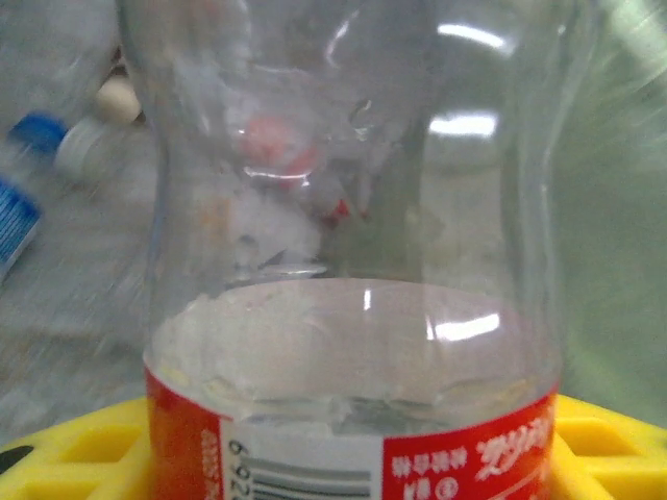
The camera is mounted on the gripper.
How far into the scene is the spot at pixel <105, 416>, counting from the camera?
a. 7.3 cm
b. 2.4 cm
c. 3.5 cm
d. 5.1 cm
a
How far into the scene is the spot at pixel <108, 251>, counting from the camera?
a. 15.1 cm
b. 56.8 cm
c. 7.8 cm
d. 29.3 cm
d
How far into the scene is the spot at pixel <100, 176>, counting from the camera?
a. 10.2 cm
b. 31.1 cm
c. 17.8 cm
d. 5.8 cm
b
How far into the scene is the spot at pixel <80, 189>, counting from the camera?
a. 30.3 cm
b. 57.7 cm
a
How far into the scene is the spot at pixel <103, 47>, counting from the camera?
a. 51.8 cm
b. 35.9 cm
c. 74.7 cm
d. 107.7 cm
b
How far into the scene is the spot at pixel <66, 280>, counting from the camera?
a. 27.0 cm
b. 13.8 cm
a
